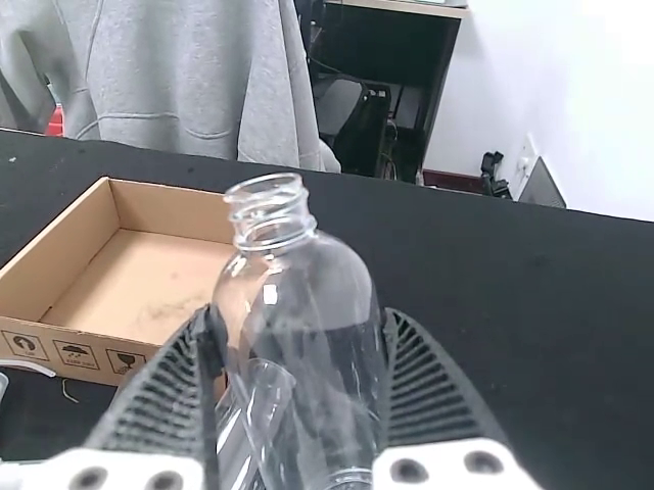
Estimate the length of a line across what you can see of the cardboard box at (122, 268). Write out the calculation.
Actual span: about 17.4 cm
Edge pixels: (26, 360), (204, 192)
Span in the image = sqrt((204 - 26)^2 + (360 - 192)^2) = 245 px
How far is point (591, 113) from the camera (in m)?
1.136
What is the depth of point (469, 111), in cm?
181.4
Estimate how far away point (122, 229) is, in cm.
41.4
